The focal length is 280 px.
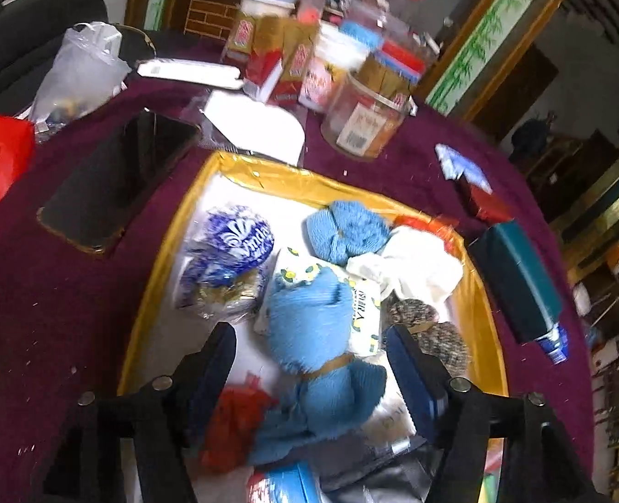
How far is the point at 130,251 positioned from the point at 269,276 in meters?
0.09

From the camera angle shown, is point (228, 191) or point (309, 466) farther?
point (228, 191)

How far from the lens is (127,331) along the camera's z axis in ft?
0.43

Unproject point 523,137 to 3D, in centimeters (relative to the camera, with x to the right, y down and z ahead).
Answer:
(238.5, -127.7, 228.4)

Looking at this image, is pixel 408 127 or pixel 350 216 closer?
pixel 350 216

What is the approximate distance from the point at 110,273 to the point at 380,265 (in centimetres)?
17.1

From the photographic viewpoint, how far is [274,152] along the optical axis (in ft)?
0.86

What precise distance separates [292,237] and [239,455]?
14.3cm

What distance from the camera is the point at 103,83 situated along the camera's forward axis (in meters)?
0.50

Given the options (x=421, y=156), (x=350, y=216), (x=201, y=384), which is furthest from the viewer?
(x=421, y=156)

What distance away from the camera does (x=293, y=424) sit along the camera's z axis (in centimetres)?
10.7

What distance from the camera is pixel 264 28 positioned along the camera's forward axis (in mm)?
237

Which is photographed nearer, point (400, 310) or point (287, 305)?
point (287, 305)

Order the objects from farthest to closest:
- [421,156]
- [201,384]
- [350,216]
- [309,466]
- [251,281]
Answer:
[421,156] > [350,216] > [251,281] > [309,466] > [201,384]

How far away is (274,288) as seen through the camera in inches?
6.05

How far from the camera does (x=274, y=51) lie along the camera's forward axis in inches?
9.95

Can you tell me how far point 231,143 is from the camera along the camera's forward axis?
246 millimetres

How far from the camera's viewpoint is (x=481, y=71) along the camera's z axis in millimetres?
947

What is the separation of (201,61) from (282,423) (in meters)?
0.42

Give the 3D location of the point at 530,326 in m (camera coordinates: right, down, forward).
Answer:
(0.252, 0.085, 0.239)

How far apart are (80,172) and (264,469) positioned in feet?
0.77

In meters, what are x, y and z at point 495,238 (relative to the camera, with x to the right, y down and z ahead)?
(0.211, -0.015, 0.271)

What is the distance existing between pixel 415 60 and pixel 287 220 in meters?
0.22
